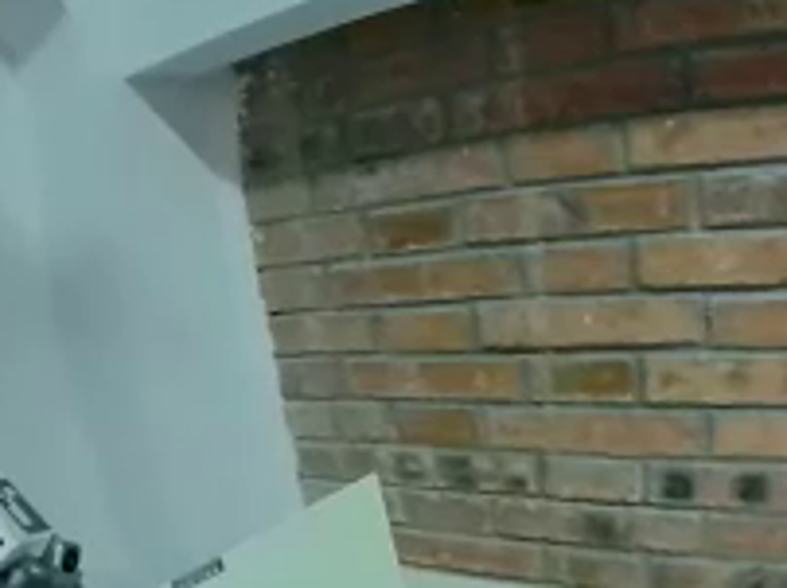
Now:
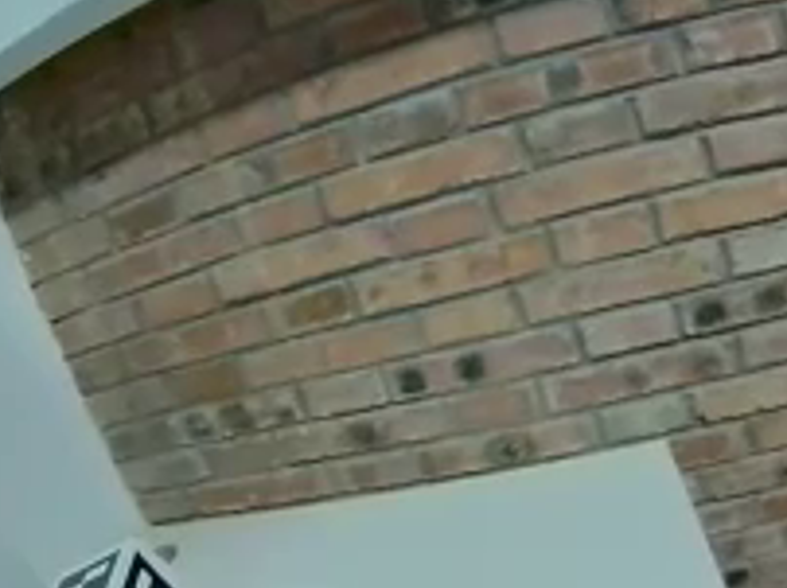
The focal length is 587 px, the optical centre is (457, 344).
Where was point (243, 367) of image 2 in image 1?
[483, 421]
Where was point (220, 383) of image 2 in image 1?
[450, 430]
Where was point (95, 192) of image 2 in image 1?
[360, 186]
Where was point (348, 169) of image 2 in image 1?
[676, 232]
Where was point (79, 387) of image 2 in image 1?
[283, 390]
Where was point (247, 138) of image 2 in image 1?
[562, 168]
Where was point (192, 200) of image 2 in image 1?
[476, 222]
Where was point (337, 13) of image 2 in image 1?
[705, 49]
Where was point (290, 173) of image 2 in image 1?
[604, 220]
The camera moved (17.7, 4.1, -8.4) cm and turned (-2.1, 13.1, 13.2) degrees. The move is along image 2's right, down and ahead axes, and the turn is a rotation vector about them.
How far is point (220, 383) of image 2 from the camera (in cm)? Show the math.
Same point in image 1: (450, 430)
Lens distortion: too large to triangulate
Depth ≈ 76.0 cm
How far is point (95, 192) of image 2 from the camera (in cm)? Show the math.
Same point in image 1: (360, 186)
Lens distortion: too large to triangulate
Depth ≈ 69.1 cm
